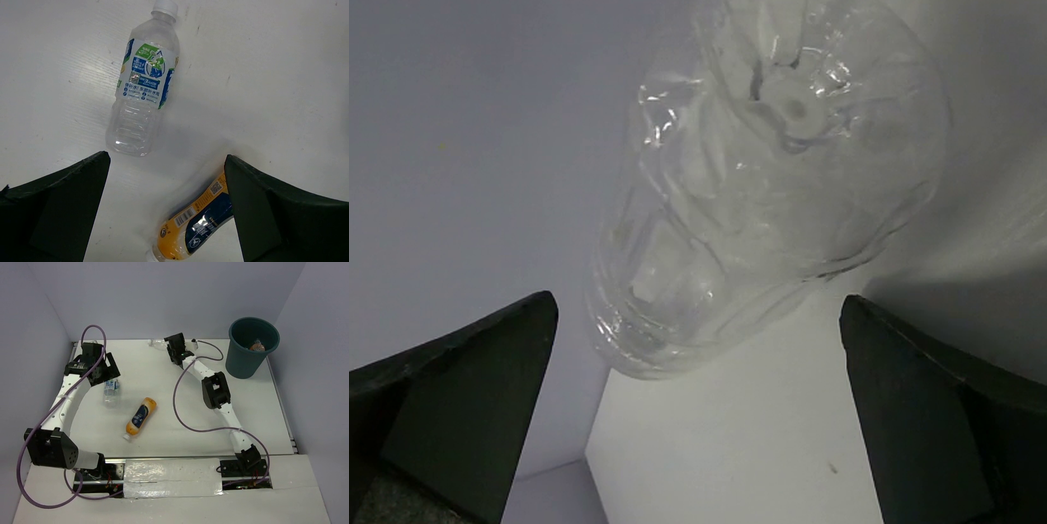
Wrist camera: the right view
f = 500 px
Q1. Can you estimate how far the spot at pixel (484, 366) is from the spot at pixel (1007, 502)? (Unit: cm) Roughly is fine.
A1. Best guess: 10 centimeters.

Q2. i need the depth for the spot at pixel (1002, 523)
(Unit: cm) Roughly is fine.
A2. I'd estimate 7 centimeters.

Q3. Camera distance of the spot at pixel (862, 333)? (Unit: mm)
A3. Roughly 128 millimeters from the viewpoint.

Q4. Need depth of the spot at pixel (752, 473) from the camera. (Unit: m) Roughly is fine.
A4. Around 0.24 meters.

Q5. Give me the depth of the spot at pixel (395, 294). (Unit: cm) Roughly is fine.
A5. It's about 23 centimeters away.

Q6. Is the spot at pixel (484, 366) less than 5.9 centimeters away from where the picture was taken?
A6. No

